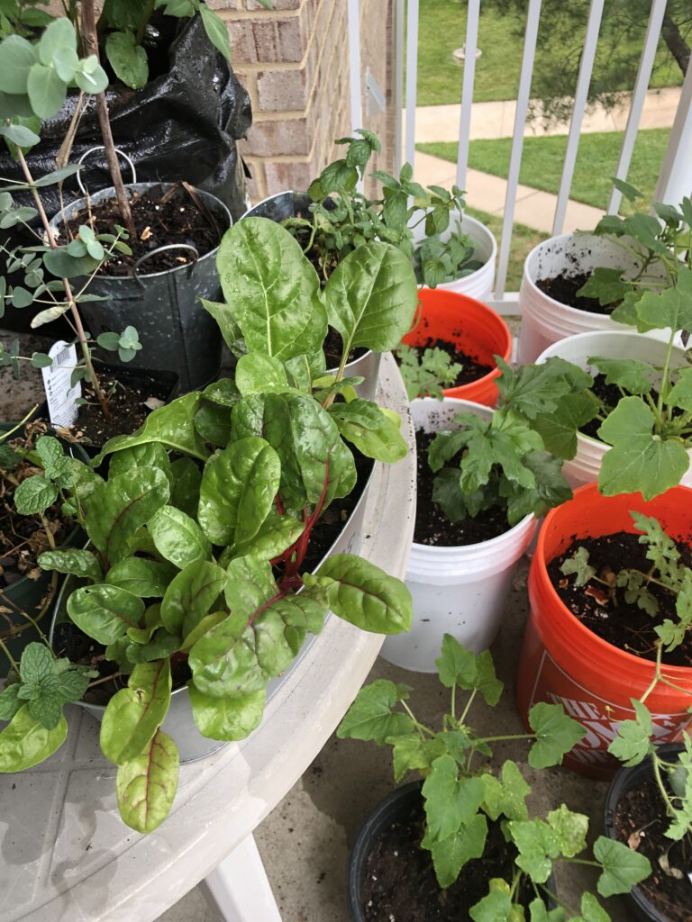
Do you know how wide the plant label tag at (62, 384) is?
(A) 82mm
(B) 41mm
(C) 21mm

(B)

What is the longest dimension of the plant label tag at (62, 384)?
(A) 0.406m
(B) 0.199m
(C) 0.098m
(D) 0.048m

(C)

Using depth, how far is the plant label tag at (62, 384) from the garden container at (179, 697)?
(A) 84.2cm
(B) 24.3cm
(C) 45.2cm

(C)

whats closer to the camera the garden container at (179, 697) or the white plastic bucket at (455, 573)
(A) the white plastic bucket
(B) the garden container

(B)

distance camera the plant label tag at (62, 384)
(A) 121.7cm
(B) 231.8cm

(A)

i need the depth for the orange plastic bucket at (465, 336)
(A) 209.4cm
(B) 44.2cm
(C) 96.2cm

(A)

